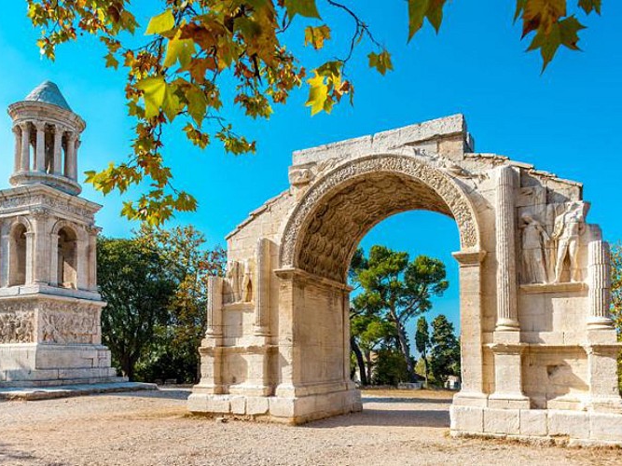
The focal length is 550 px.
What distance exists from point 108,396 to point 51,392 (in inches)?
62.8

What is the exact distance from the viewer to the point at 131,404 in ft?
48.3

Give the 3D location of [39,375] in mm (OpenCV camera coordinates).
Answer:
(-8563, 4488, 17359)

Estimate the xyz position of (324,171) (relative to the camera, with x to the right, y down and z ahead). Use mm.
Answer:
(283, -1256, 11191)

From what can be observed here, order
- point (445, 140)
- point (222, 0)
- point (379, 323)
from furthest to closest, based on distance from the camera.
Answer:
point (379, 323), point (445, 140), point (222, 0)

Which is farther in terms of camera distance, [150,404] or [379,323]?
[379,323]

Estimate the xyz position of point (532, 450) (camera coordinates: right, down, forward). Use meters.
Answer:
(3.21, 3.15, 8.03)

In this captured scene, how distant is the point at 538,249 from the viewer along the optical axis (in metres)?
9.16

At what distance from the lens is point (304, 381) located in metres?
11.0

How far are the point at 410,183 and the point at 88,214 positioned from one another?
14.8 meters

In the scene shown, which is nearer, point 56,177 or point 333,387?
point 333,387

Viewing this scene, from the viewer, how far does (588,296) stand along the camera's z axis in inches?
340

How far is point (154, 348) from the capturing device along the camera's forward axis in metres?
28.3

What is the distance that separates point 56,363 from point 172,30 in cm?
1797

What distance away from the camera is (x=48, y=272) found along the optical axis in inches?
742

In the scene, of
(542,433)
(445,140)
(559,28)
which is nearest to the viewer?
(559,28)

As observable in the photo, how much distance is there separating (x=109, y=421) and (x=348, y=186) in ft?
22.4

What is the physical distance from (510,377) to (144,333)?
72.8 ft

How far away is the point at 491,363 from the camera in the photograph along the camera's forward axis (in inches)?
358

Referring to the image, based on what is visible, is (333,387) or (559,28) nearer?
(559,28)

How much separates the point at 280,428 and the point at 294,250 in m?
3.39

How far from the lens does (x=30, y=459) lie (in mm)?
7516

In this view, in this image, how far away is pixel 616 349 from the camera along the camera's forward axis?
26.9 feet
